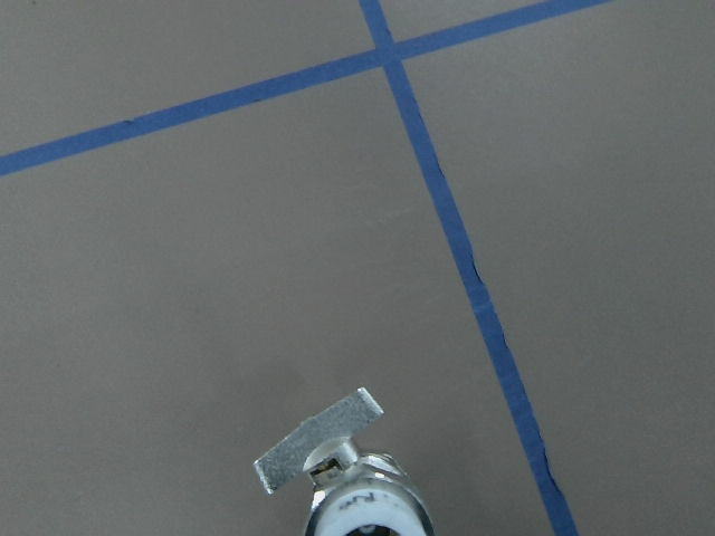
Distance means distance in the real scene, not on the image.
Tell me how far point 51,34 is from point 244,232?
0.15 metres

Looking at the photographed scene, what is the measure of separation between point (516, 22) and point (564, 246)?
0.12 meters

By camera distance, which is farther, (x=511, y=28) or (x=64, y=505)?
(x=511, y=28)

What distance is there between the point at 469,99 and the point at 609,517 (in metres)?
0.21

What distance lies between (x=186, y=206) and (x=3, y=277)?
9.2 cm

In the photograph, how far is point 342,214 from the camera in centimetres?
25.5

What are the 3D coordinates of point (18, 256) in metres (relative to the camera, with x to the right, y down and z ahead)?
(-0.163, -0.007, 0.248)

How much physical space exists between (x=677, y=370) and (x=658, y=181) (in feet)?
0.31

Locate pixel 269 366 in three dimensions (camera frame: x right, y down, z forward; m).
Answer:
(-0.041, 0.045, 0.243)

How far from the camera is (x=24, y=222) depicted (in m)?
0.25

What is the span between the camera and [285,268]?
25.0 centimetres

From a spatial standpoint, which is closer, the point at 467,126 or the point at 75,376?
the point at 75,376

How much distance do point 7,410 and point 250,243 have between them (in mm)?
134

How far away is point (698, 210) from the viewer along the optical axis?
0.26m

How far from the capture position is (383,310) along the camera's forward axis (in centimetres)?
24.8

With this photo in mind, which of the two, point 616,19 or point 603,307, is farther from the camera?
point 616,19

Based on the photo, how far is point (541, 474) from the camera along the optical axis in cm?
23.9

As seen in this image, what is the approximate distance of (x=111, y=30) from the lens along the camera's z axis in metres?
0.27

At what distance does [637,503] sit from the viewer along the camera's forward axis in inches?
9.37

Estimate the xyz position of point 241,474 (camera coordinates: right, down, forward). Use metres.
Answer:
(-0.052, 0.092, 0.235)

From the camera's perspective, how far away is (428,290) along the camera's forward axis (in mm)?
250
